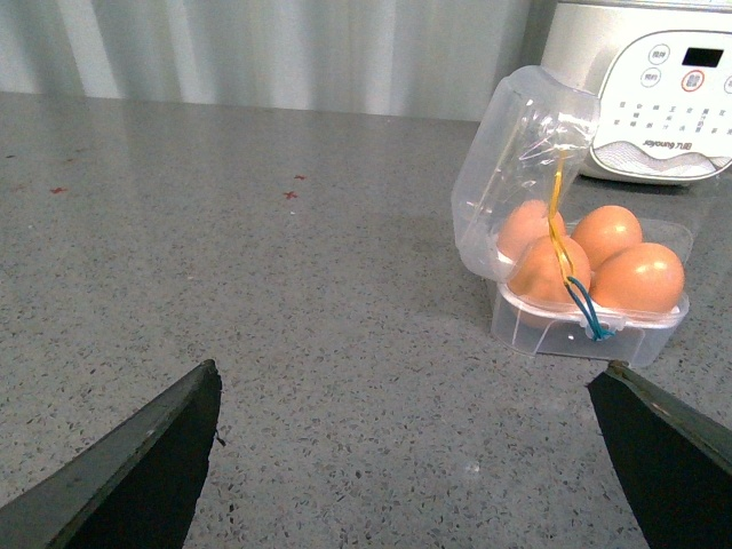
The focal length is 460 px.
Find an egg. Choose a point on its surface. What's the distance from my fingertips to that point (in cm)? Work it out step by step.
Where the fingertips would meet: pixel (405, 377), depth ≈ 10.2 cm
Egg: pixel (642, 279), depth ≈ 23.5 cm
Ahead = object depth - fingertip depth = 23.5 - 10.2 = 13.3 cm
Right of the fingertips ≈ 13.5 cm
Down from the fingertips ≈ -2.2 cm
Distance = sqrt(ahead^2 + right^2 + down^2) = sqrt(13.3^2 + 13.5^2 + (-2.2)^2) = 19.1 cm
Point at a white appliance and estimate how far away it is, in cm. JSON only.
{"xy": [654, 60], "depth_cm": 42.0}
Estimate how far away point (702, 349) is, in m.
0.27
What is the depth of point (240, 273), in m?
0.31
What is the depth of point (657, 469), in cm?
8.2
